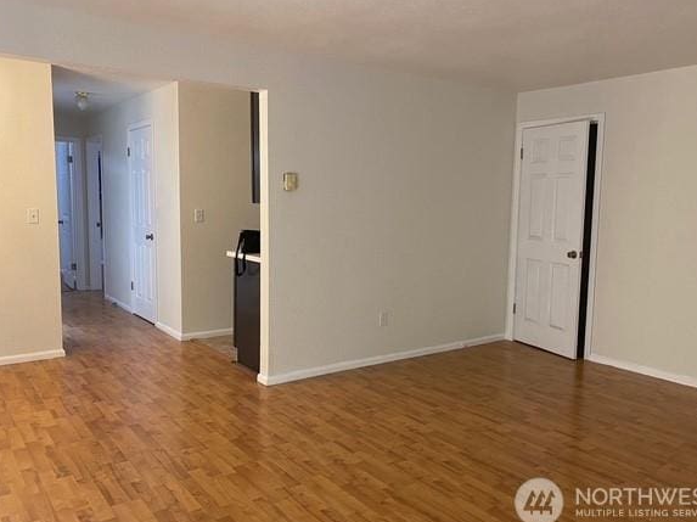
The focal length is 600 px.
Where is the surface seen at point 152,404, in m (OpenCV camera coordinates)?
(-1.26, 0.92, 3.89)

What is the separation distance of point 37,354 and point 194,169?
6.66 ft

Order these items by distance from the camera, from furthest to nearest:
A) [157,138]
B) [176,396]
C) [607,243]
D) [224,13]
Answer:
[157,138] > [607,243] > [176,396] > [224,13]

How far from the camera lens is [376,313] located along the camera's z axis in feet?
15.9

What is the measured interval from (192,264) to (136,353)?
0.96 meters

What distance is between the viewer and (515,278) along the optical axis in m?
5.65

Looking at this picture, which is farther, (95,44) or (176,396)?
(176,396)

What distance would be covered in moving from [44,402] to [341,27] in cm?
299

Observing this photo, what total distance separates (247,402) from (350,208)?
1.62 metres

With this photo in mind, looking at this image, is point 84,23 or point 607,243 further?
point 607,243

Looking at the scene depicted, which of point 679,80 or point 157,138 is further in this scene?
point 157,138

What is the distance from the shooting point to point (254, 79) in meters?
4.02

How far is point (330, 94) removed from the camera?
4.40 meters

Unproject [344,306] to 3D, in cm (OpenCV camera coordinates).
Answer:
(-3, 35, 464)

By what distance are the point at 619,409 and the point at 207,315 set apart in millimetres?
3659

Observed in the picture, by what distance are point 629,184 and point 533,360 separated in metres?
1.62

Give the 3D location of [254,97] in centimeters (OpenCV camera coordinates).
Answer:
(-71, -124, 459)

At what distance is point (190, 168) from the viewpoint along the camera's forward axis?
5508mm

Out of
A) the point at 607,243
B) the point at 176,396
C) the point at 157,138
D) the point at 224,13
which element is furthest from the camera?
the point at 157,138

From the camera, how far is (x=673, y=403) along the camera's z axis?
3.97 m

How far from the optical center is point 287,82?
418cm

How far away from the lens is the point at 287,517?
8.29ft

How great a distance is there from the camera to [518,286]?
18.4ft
